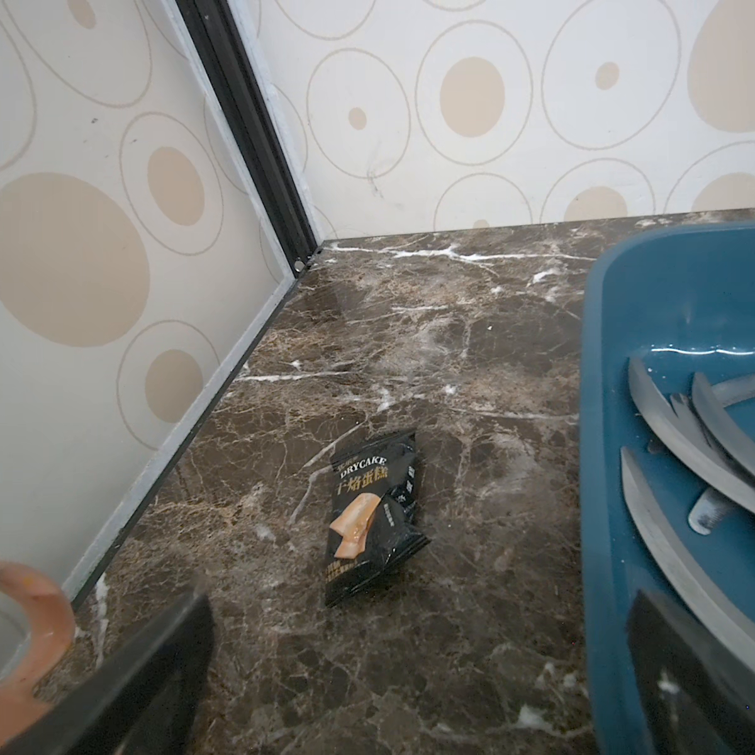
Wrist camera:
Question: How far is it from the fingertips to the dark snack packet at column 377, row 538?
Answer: 96 mm

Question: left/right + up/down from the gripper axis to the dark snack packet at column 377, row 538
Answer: 19 mm to the left, 57 mm down

